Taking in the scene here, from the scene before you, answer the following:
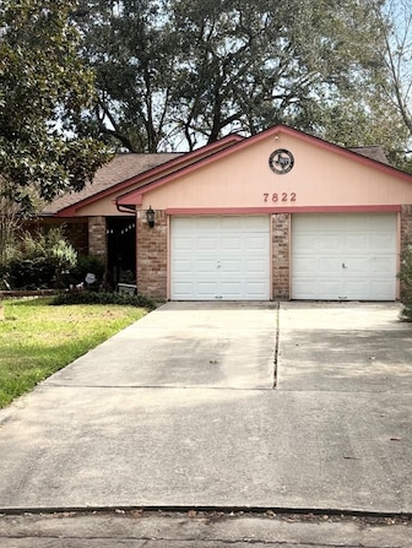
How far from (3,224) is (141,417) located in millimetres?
15165

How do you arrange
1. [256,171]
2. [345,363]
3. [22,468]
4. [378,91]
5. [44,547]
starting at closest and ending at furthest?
[44,547], [22,468], [345,363], [256,171], [378,91]

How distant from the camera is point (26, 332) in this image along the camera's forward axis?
12186mm

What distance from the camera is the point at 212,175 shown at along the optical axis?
751 inches

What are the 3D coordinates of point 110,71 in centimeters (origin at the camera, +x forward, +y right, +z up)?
(3207, -401, 853)

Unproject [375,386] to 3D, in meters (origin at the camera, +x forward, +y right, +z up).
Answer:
(7.97, 1.76, -1.17)

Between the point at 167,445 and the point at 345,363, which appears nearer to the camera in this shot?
the point at 167,445

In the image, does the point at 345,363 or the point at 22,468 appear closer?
the point at 22,468

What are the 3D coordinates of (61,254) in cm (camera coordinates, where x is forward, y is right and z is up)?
(2067, -391, 54)

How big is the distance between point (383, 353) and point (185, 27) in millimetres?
24869

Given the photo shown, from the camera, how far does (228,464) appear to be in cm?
553

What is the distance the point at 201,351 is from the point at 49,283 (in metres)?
11.3

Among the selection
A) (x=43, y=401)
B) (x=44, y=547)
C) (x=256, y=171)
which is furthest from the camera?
(x=256, y=171)

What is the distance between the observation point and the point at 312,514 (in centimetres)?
464

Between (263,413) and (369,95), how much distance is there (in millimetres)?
24228

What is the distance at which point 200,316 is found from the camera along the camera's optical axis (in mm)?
14989

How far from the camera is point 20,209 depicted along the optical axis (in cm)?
2109

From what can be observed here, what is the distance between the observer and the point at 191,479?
519cm

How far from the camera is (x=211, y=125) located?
116 ft

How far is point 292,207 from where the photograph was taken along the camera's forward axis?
61.6 feet

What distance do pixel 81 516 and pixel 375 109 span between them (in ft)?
87.2

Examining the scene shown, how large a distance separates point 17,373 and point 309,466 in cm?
422

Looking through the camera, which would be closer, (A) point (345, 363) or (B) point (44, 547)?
(B) point (44, 547)
